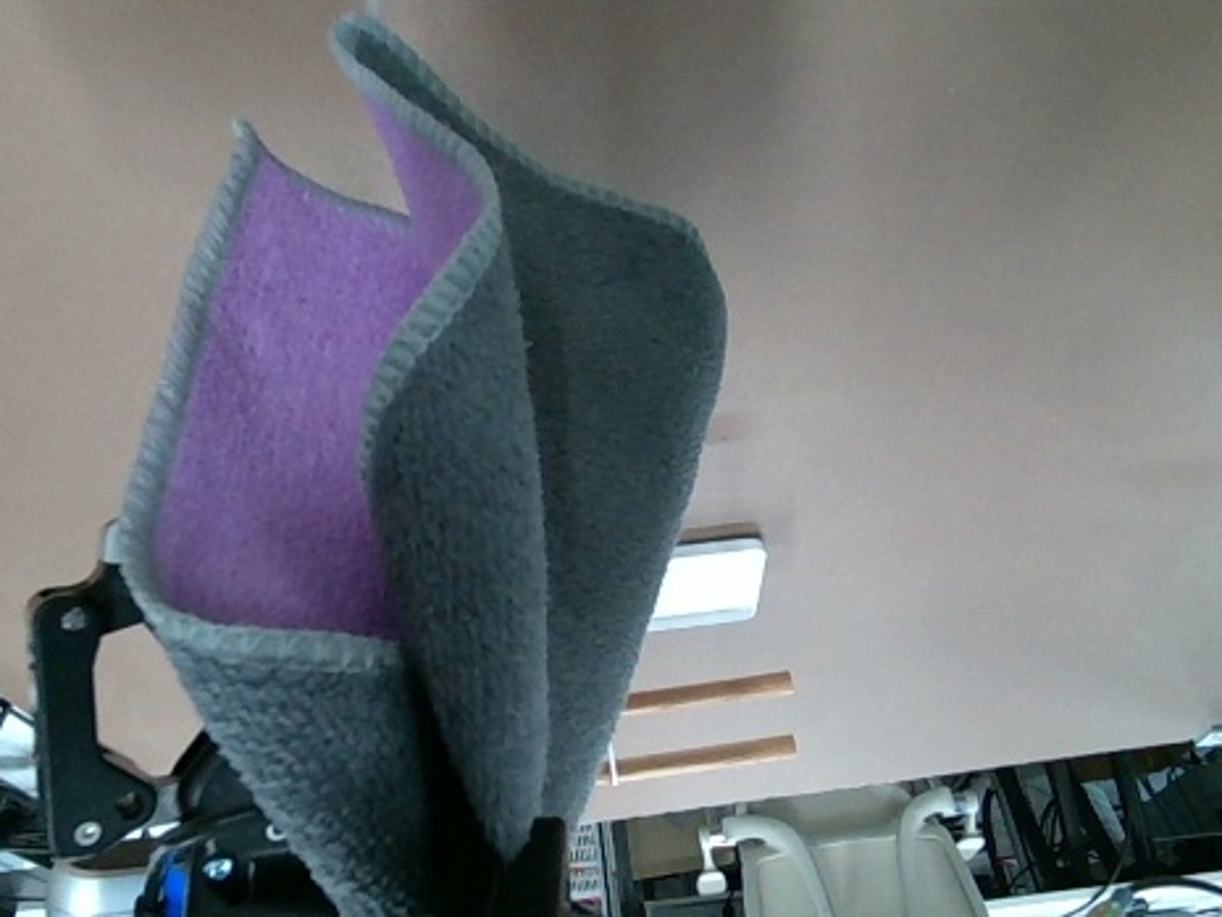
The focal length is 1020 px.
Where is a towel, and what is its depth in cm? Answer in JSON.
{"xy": [408, 490], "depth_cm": 13.4}
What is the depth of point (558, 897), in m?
0.13
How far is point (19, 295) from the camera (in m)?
0.45
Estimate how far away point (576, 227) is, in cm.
18.3
